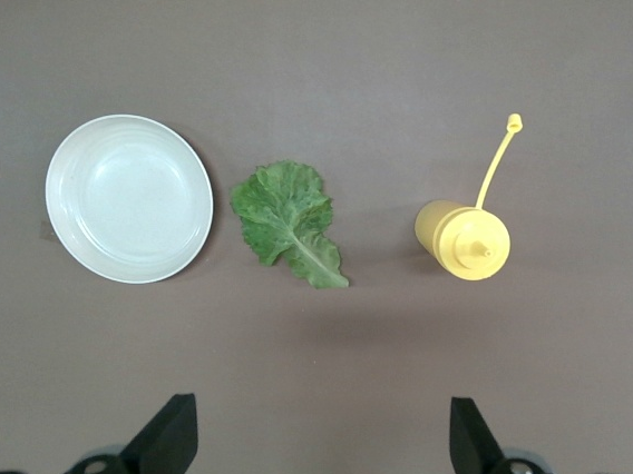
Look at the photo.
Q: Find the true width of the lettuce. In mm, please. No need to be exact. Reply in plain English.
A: It measures about 109 millimeters.
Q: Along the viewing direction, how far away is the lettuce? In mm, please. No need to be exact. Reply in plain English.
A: 512 millimeters from the camera.
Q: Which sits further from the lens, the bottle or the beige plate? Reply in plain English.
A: Farther: the beige plate
